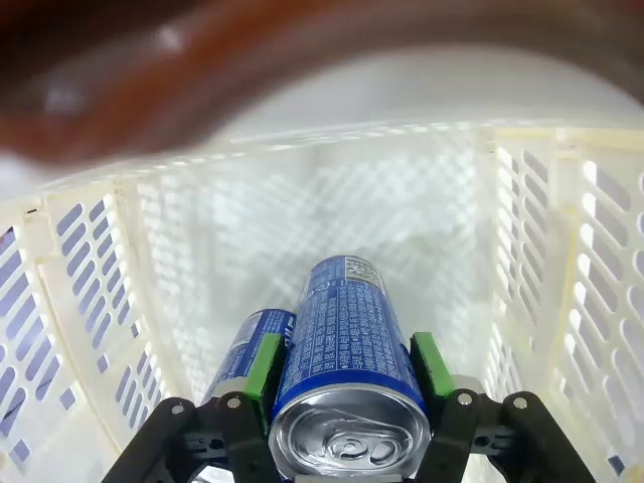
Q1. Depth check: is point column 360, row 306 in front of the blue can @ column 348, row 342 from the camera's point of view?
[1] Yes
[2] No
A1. [2] No

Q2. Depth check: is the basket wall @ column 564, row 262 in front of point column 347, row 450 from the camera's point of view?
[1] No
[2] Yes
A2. [1] No

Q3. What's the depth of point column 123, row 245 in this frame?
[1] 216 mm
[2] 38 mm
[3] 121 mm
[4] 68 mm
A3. [1] 216 mm

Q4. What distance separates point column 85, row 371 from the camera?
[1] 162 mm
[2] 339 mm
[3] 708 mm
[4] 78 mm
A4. [1] 162 mm

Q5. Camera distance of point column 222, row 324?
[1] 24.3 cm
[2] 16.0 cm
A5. [1] 24.3 cm

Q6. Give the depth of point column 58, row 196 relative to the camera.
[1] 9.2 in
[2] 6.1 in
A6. [2] 6.1 in

